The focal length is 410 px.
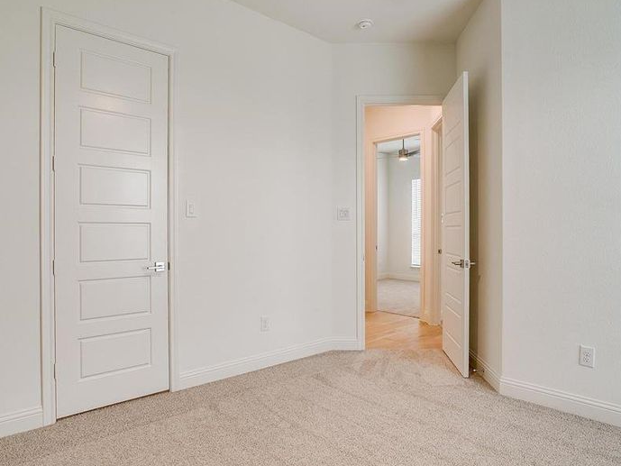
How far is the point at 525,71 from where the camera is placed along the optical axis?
2.52 meters

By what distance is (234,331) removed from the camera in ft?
10.3

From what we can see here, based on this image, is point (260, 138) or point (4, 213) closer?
point (4, 213)

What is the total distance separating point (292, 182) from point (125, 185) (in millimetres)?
1311

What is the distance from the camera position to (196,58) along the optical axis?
292 cm

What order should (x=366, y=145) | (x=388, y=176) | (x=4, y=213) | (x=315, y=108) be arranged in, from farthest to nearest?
(x=388, y=176)
(x=366, y=145)
(x=315, y=108)
(x=4, y=213)

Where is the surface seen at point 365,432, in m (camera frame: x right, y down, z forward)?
(0.30, 1.07, 2.21)

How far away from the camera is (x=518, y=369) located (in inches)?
102

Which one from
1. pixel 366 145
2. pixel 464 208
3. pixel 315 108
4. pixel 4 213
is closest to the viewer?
pixel 4 213

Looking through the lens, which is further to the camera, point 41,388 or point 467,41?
point 467,41

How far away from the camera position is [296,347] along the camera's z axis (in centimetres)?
350

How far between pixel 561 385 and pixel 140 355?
2.63 metres

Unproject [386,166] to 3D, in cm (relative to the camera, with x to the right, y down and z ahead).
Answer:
(169, -148, 893)

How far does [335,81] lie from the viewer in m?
3.71

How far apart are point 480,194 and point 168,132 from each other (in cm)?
228

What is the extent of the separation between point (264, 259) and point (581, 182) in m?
2.25

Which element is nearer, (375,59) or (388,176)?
(375,59)

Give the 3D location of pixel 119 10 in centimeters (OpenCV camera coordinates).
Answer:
(-118, -139, 259)

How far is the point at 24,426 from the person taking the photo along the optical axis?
2.32 metres

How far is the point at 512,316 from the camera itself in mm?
2614

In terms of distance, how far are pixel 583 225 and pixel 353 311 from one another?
1998 mm

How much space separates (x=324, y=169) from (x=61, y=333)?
229 cm

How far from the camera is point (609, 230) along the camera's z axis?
2207mm
